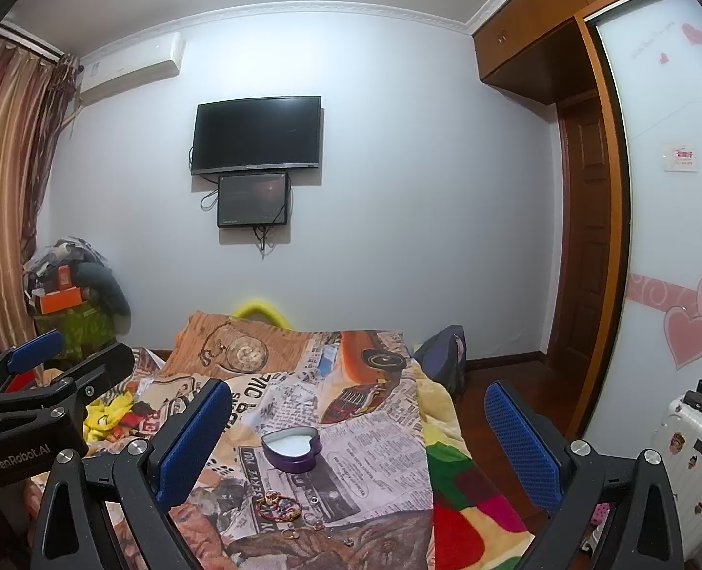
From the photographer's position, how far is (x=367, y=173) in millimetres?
1631

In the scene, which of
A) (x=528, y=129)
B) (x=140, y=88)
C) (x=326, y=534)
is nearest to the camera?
(x=326, y=534)

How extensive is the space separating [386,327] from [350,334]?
29.99 inches

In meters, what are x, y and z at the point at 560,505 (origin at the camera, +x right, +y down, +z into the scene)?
(0.047, 0.049, 0.041)

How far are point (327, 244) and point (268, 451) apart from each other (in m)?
1.347

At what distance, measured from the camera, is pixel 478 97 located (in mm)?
1610

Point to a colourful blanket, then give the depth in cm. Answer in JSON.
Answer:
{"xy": [468, 508], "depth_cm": 30.3}

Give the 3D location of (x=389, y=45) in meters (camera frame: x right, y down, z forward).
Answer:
(0.236, -1.560, 1.483)

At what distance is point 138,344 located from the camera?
162.4 cm

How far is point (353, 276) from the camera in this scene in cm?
172.8

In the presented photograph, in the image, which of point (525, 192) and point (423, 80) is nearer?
point (423, 80)

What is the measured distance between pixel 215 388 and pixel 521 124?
7.707 ft

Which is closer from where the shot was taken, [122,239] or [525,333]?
[122,239]

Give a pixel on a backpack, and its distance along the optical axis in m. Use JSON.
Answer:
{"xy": [443, 357], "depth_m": 1.591}

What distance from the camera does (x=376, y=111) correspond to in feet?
5.147

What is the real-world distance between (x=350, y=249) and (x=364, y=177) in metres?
0.422

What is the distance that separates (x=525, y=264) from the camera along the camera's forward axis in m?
1.861

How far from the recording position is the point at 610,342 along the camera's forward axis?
2.716 feet

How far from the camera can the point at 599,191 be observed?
1361 mm
